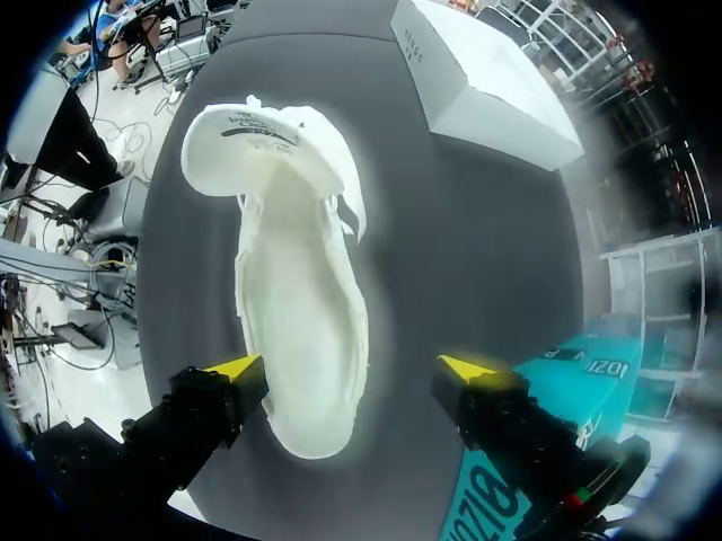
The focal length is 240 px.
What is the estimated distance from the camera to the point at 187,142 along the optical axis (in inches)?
2.39

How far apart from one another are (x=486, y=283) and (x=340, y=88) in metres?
0.322

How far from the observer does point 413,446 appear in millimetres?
221

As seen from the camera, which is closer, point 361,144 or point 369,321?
point 369,321

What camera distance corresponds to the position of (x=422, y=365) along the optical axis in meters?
0.233

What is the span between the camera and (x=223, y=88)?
232 mm

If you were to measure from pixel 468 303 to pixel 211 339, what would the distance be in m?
0.281

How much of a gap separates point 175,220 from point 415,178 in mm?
280

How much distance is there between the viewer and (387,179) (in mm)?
250

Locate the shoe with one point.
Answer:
[293, 282]

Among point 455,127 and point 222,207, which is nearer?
point 222,207

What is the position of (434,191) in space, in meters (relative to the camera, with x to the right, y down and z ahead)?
(0.095, -0.095, 0.258)

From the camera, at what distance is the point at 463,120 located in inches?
9.16

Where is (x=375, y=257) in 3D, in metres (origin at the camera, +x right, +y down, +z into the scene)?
(0.021, -0.014, 0.238)

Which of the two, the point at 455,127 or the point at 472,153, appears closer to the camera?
the point at 455,127

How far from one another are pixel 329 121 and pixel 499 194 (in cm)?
24.7

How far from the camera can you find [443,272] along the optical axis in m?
0.248

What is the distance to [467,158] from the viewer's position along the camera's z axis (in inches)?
10.79
